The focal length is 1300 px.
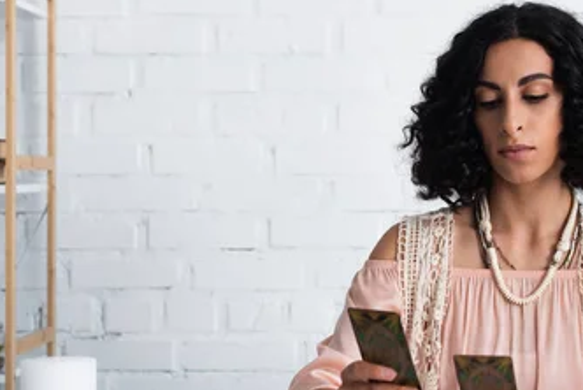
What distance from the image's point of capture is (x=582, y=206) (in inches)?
90.4

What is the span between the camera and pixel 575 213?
226 cm

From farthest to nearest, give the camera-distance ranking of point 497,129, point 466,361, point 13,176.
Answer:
point 13,176 → point 497,129 → point 466,361

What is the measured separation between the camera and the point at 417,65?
3032mm

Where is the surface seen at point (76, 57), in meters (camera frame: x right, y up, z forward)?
(-0.51, 0.33, 3.11)

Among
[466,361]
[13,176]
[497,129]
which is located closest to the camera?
[466,361]

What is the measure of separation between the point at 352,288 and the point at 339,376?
0.74ft

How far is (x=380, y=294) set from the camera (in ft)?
7.38

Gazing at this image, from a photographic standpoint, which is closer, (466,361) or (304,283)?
(466,361)

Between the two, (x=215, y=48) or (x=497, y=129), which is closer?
(x=497, y=129)

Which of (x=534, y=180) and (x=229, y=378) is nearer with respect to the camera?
(x=534, y=180)

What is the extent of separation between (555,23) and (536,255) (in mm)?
405

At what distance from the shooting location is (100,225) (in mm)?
3110

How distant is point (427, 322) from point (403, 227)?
175mm

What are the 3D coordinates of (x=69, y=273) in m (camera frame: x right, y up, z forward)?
(-0.53, -0.19, 3.13)

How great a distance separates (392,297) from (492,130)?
1.10 feet

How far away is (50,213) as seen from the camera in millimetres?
3067

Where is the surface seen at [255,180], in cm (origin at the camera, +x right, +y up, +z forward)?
(-8, 3, 306)

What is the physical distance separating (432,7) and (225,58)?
50 cm

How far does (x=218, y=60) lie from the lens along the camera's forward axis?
3.07 meters

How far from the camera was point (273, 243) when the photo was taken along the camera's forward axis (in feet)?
10.0

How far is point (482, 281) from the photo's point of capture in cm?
223

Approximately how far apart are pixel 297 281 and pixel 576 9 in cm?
91
